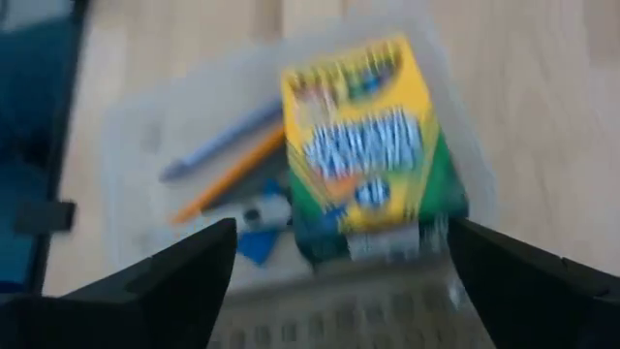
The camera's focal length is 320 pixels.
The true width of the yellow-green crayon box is 2.8 inches.
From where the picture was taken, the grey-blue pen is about 8.9 inches away.
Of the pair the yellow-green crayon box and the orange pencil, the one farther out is the orange pencil.
